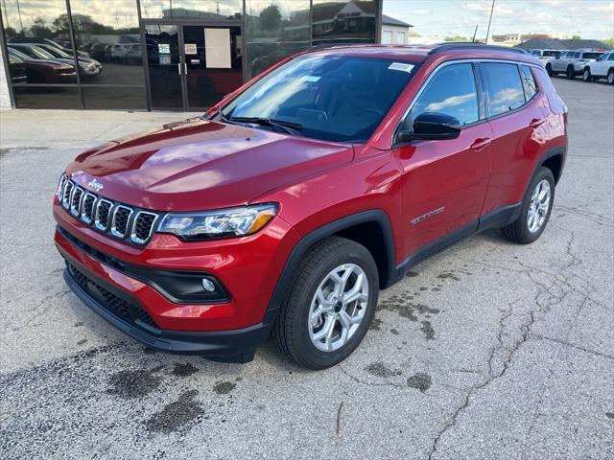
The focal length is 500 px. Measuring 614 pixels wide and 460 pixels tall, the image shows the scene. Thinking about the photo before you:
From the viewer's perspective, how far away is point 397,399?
9.16 ft

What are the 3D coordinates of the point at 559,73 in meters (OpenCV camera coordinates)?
(18.13, -11.25, 36.03)

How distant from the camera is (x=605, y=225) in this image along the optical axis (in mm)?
5633

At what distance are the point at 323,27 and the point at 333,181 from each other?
1274 centimetres

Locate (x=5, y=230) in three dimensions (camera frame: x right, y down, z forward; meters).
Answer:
(-3.03, 0.00, 5.05)

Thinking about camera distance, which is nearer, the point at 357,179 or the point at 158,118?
the point at 357,179

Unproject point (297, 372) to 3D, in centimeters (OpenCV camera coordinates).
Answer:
(-5, 85, 300)

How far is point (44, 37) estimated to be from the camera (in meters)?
13.3

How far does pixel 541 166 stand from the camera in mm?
4844

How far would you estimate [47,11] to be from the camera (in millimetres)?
13180

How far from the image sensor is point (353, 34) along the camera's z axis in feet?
47.2

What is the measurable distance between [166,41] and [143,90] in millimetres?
1480

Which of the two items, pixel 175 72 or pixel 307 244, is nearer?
pixel 307 244

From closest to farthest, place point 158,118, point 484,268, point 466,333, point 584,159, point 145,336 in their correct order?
point 145,336, point 466,333, point 484,268, point 584,159, point 158,118

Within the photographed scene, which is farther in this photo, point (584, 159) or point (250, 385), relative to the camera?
point (584, 159)

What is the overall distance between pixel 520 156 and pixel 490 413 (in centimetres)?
243

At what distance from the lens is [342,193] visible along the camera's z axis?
8.91 feet

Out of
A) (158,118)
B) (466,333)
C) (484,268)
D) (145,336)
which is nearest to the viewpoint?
(145,336)

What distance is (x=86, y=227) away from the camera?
2.74 m

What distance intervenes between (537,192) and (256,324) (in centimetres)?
350

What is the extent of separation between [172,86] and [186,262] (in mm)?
12553

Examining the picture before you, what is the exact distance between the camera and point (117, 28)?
43.6ft

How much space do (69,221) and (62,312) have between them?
39.8 inches
